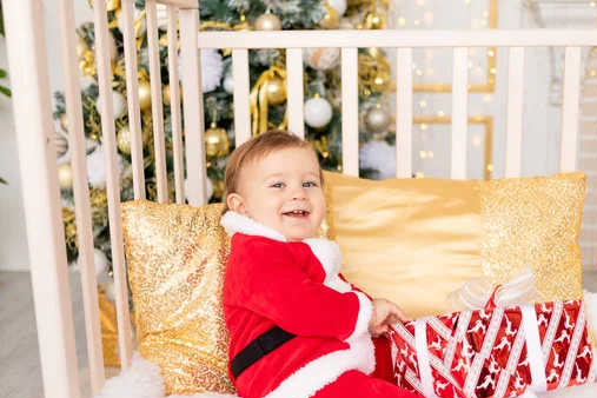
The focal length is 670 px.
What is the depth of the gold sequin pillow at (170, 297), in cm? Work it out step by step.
Opposite edges: (173, 203), (181, 394)
Actual size ≈ 29.8 cm
Size in the image = sqrt((181 - 173)^2 + (394 - 203)^2) = 191 px
Distance from the camera = focal length * actual size / size in the image = 670 * 29.8 / 191 = 104.5 cm
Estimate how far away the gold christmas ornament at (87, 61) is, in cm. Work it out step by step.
Opposite edges: (86, 49), (89, 77)
Actual size ≈ 8.2 cm
Size in the image = sqrt((89 - 86)^2 + (77 - 49)^2) = 28 px
Distance from the camera = focal length * actual size / size in the image = 670 * 8.2 / 28 = 196.2 cm
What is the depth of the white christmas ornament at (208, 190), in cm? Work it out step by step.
Opposite edges: (184, 188), (214, 188)
Actual size ≈ 9.1 cm
Size in the image = 214 - 184 = 30 px
Distance from the camera = focal length * actual size / size in the image = 670 * 9.1 / 30 = 203.2 cm
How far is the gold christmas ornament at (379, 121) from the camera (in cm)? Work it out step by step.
Opposite edges: (364, 120), (391, 120)
Actual size ≈ 8.7 cm
Size in the image = 391 - 364 = 27 px
Distance from the camera = focal length * actual size / size in the image = 670 * 8.7 / 27 = 215.9 cm
